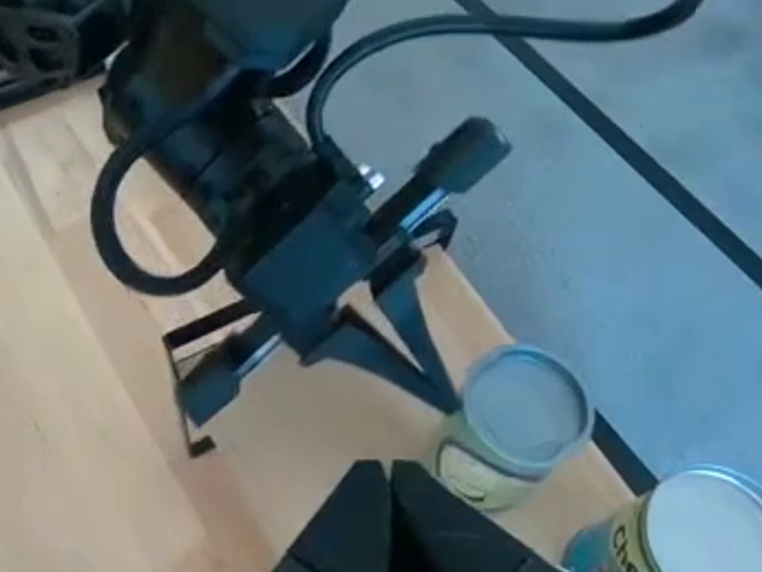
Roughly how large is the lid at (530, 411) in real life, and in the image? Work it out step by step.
Physical span ≈ 6.0 cm
Endpoints: (489, 356), (564, 456)
Span in pixels = √((564 − 489)² + (456 − 356)²) = 125 px
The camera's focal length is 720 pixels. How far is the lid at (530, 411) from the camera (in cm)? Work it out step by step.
Depth = focal length × physical span / span in pixels = 720 × 6.0 / 125 = 34.6 cm
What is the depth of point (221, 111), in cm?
28.9
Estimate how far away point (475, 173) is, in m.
0.294
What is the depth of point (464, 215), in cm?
178.0
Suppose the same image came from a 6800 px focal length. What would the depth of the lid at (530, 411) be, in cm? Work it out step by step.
Depth = focal length × physical span / span in pixels = 6800 × 6.0 / 125 = 326.4 cm
